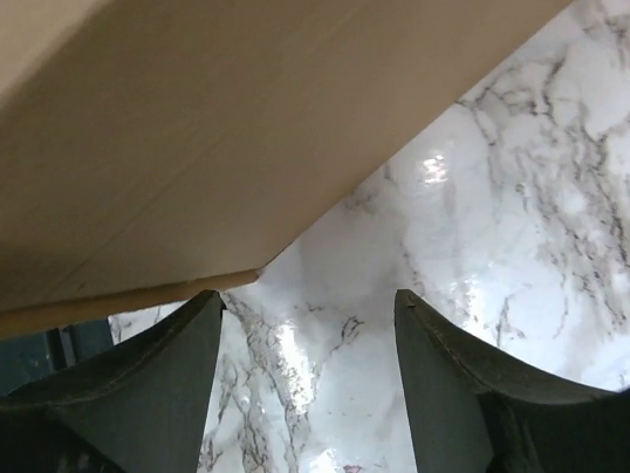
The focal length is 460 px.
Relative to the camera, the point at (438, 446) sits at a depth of 10.2 cm.
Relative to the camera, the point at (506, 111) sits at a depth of 21.0 cm.
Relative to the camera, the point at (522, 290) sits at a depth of 20.8 cm.
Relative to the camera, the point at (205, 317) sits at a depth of 12.7 cm.
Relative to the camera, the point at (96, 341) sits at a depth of 24.3 cm.
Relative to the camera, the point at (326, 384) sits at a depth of 22.2 cm.
